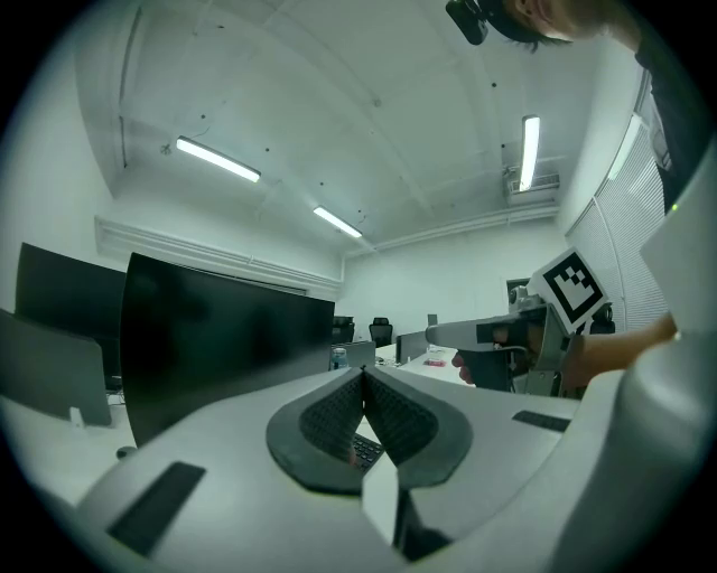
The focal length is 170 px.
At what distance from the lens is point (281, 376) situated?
417mm

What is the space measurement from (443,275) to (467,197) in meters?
1.685

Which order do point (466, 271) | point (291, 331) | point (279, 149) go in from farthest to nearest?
point (466, 271) > point (279, 149) > point (291, 331)

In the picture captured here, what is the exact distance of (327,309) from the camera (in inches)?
24.73

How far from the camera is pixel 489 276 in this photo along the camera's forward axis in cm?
275.1

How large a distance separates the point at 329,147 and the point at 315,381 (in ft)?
9.521

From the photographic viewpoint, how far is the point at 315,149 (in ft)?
6.862

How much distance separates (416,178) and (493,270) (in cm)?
222.4

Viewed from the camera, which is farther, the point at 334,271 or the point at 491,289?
the point at 334,271

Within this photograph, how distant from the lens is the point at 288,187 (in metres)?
2.722

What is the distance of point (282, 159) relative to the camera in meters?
2.187

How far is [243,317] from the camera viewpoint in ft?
1.090

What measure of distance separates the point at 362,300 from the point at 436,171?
10.604 ft

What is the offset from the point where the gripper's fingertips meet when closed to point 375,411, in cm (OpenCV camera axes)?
(0.2, 2.6, -2.0)

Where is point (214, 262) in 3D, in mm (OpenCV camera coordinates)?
(-2517, -373, 2389)

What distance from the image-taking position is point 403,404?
0.069 meters

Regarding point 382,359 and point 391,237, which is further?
point 391,237

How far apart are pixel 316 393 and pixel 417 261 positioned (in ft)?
12.700

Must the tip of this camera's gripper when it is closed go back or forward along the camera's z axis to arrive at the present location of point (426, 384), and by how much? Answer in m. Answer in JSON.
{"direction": "back", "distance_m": 0.034}

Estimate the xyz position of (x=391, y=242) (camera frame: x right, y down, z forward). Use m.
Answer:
(0.754, -0.993, 3.913)

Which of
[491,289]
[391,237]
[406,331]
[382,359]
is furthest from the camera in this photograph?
[391,237]

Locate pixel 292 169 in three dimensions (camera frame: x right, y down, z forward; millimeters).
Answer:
(-1120, -1923, 2407)

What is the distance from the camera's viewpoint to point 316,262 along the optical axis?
13.668ft

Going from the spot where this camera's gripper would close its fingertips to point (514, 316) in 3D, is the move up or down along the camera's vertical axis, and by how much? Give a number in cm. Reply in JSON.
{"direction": "up", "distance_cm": 2.3}

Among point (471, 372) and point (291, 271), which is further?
point (291, 271)

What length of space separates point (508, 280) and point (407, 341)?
8.666 feet

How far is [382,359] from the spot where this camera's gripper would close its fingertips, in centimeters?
149.8
